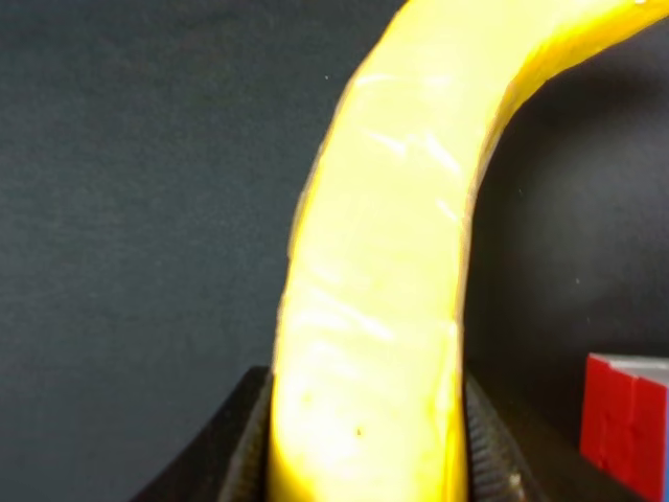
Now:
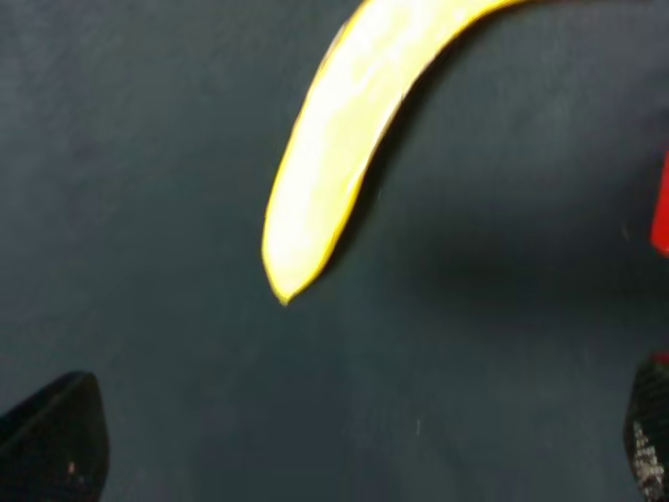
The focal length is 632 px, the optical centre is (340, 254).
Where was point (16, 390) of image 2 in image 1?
out of view
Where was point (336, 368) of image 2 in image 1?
out of view
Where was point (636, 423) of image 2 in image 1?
on the gripper
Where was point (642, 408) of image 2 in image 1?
on the gripper
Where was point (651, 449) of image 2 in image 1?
on the gripper
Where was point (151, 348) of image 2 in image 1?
out of view
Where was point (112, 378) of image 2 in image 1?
out of view
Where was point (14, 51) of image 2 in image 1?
out of view
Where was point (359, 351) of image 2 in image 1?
out of view
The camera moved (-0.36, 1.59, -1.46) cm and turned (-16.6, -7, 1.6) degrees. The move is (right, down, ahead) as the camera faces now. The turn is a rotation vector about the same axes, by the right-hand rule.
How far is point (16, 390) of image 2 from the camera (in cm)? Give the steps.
Same point in image 1: out of view, so can't triangulate
Depth by eye ~ 29.5 cm
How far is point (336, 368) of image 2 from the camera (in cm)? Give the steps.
Same point in image 1: out of view, so can't triangulate
Depth by eye ~ 28.8 cm
